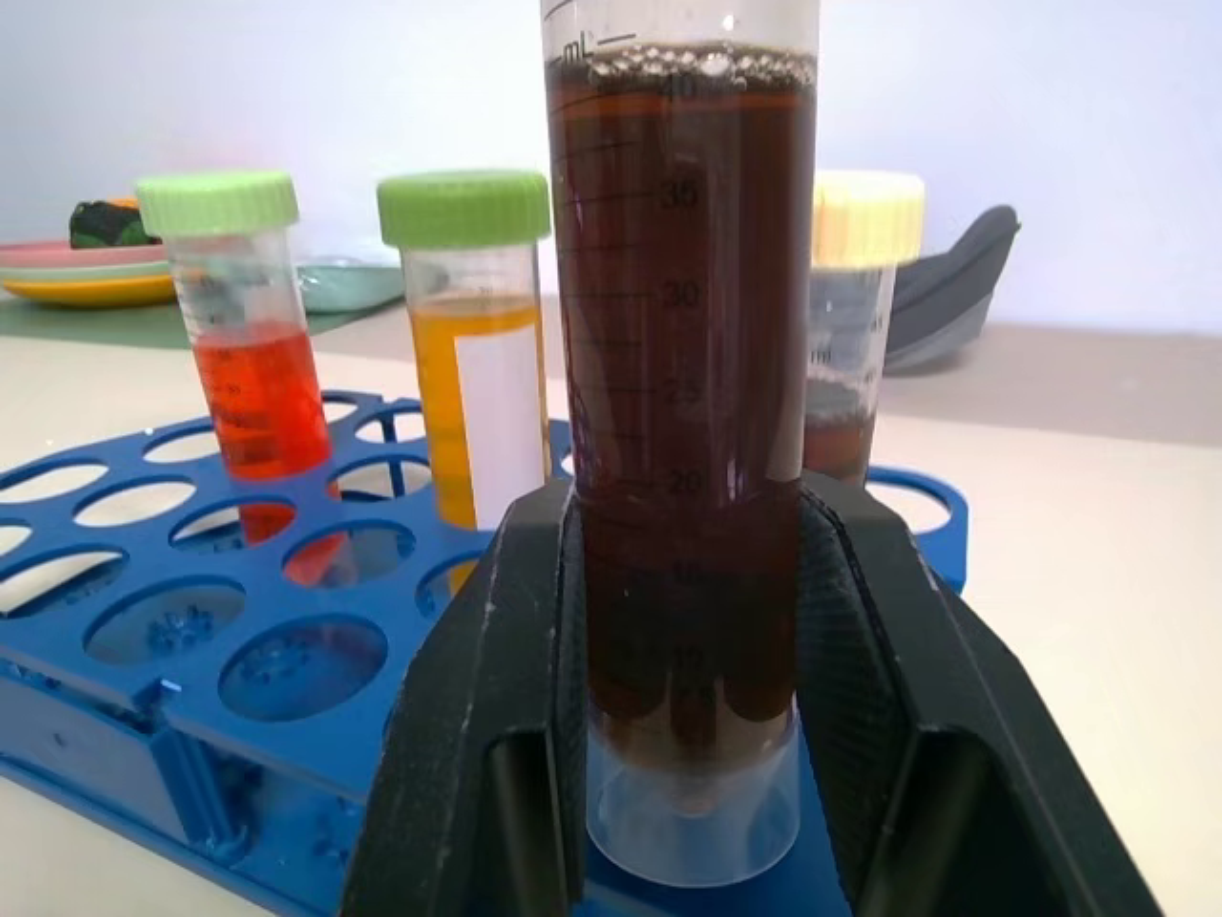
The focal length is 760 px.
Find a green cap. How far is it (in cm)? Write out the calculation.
Location: (434, 211)
Edge pixels: (462, 173), (465, 248)
Span in the image = sqrt((465 - 462)^2 + (248 - 173)^2) = 75 px
Real span: about 1.5 cm
Depth = focal length * real span / span in the image = 760 * 1.5 / 75 = 15.2 cm
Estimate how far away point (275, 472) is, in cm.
20.4
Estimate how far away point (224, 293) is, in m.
0.187
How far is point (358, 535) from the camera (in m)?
0.179
